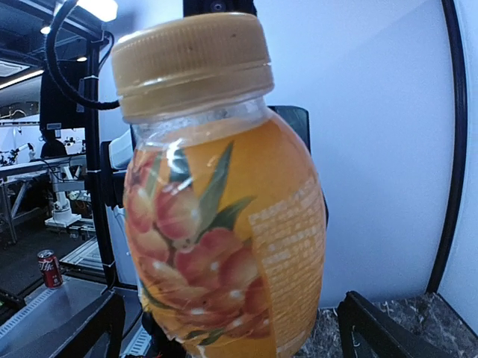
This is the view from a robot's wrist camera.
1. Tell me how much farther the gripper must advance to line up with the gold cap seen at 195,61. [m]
0.012 m
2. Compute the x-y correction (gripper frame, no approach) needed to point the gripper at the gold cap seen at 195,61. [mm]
left: 11 mm and up: 89 mm
